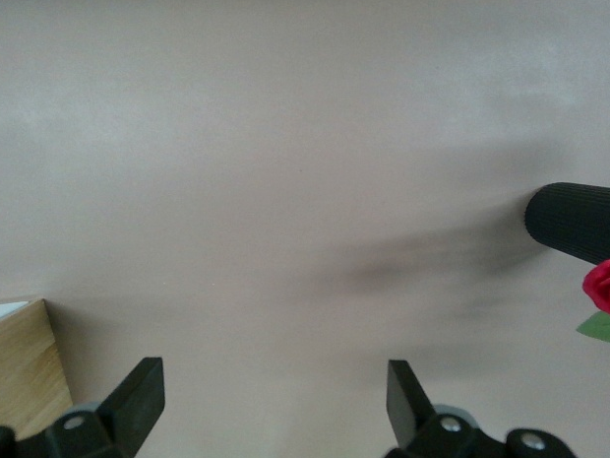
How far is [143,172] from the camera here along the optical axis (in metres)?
0.556

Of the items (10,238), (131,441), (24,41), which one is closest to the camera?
(131,441)

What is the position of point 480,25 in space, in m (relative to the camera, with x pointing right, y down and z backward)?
(0.240, -0.279, -0.516)

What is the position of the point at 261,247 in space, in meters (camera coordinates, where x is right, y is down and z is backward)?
(-0.066, 0.029, -0.580)

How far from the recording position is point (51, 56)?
0.522m

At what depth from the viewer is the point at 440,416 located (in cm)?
10.9

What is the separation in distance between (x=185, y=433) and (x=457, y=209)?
22.94 inches

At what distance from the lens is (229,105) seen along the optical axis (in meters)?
0.537

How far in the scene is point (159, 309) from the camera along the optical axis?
601mm

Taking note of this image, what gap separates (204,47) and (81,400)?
599mm

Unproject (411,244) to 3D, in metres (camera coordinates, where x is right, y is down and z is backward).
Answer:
(0.163, 0.024, -0.580)

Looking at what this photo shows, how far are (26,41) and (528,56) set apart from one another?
69.5cm

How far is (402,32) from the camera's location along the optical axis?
1.700 feet

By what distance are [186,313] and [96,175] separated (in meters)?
0.248

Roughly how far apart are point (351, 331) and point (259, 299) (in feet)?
0.513

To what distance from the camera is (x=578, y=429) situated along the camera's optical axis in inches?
25.52

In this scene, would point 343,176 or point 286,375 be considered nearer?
point 343,176

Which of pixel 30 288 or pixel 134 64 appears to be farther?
pixel 30 288

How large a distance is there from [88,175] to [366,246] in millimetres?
427

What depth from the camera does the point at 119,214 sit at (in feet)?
1.864

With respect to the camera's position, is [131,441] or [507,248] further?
[507,248]

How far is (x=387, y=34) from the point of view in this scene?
519mm

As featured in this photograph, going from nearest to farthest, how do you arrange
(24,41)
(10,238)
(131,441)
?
1. (131,441)
2. (24,41)
3. (10,238)
